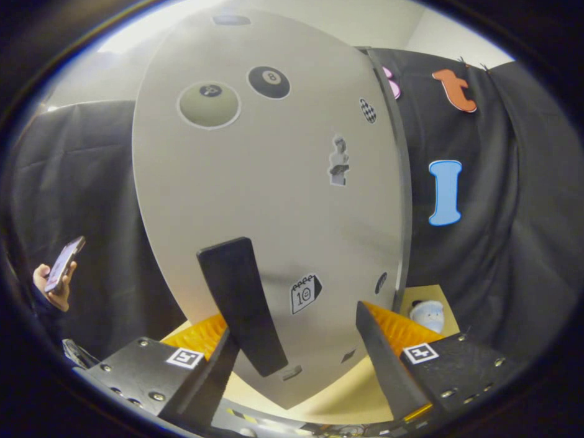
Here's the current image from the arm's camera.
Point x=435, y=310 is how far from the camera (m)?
0.509 metres

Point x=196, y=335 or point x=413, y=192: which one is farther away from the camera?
point x=413, y=192

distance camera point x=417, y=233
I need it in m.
0.778 metres

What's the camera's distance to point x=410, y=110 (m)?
0.603 metres

